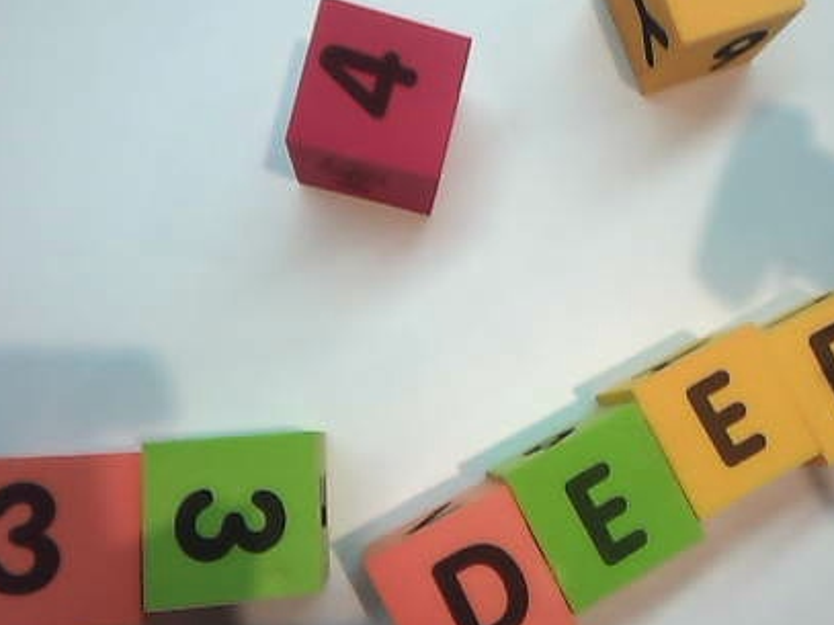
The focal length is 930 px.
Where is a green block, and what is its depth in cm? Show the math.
Position in the image: (234, 515)
Opposite edges: (144, 525), (324, 516)
Apparent size = sqrt((324 - 144)^2 + (525 - 516)^2) = 180 px
Actual size ≈ 5.1 cm
Depth = focal length * actual size / apparent size = 930 * 5.1 / 180 = 26.4 cm
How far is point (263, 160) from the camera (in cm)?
34.4
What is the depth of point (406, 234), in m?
0.35
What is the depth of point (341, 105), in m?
0.30
